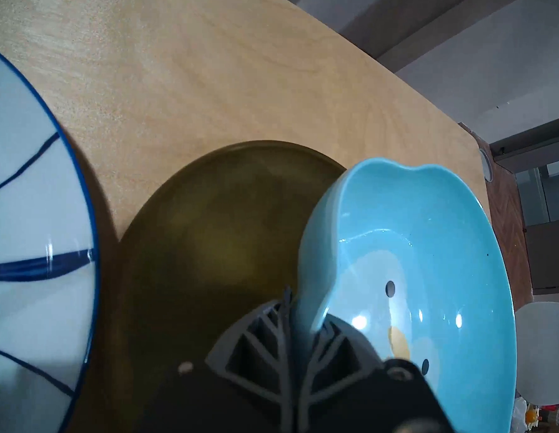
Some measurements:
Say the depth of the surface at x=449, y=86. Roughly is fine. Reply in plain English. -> Somewhere near 6 ft.
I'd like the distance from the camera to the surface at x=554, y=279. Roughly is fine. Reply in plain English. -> That's 9 ft.
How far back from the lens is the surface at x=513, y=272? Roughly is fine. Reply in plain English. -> 9 ft from the camera.
